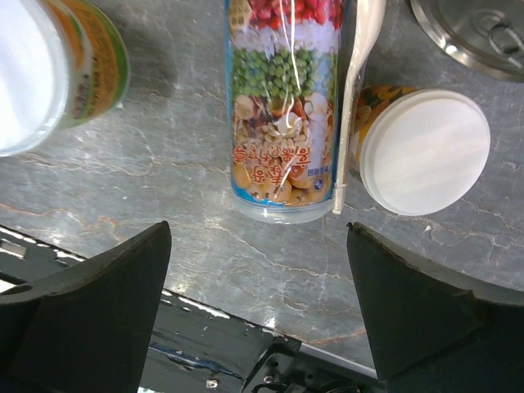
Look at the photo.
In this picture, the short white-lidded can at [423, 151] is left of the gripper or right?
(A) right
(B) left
A
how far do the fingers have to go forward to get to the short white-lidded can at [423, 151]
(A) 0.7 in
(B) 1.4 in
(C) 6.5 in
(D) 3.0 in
B
